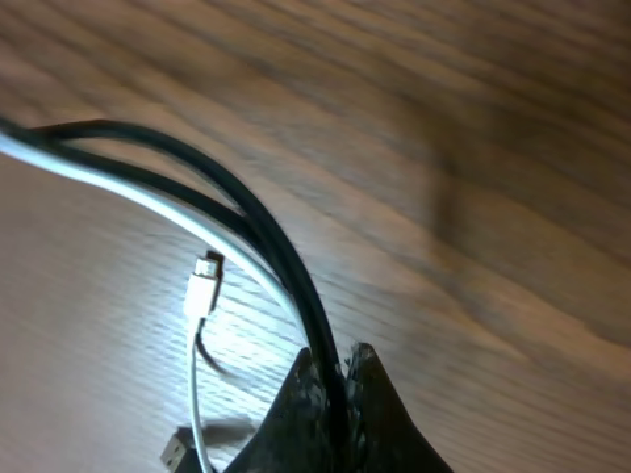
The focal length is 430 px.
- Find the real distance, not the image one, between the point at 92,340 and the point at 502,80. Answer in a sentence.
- Between the point at 92,340 and the point at 502,80, the distance is 0.192 m.
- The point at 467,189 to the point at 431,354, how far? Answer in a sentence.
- A straight line from the point at 467,189 to the point at 431,354 would be 0.063 m long.
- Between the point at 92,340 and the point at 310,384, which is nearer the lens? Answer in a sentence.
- Of the point at 310,384 and the point at 92,340, nearest the camera position is the point at 310,384.
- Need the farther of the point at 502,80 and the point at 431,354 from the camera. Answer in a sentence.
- Measured from the camera, the farther of the point at 502,80 and the point at 431,354 is the point at 431,354.
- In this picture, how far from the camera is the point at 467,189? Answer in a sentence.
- The camera sees the point at 467,189 at a depth of 0.148 m.
